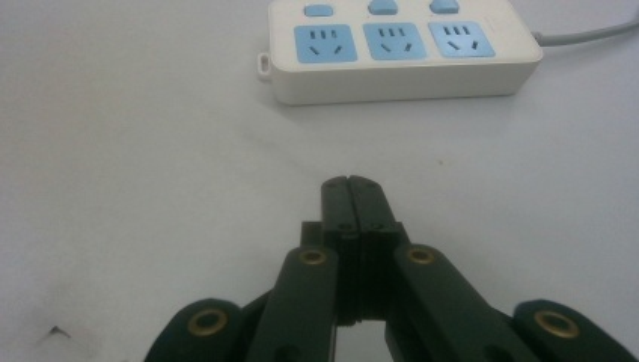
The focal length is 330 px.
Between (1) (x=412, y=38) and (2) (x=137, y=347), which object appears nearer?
(2) (x=137, y=347)

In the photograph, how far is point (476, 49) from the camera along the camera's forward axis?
0.20 m

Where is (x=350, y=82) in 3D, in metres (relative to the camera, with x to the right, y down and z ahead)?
(0.018, -0.058, 0.192)

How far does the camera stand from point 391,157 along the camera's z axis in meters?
0.19

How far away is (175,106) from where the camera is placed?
0.20m

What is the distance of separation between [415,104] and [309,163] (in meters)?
0.08

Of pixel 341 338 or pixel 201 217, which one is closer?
pixel 341 338

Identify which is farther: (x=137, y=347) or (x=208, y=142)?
(x=208, y=142)

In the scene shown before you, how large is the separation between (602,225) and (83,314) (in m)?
0.26

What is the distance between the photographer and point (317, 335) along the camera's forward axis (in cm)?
5.2

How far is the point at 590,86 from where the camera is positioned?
22.9 centimetres

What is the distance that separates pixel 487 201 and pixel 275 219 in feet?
0.38

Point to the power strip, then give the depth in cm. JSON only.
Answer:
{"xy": [400, 46], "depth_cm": 19.4}

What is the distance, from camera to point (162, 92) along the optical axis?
0.678 feet

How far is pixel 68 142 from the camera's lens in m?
0.18

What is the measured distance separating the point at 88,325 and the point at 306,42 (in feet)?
0.58

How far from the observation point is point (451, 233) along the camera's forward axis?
0.17 meters

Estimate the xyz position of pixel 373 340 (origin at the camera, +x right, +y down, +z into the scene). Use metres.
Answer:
(0.023, 0.069, 0.141)
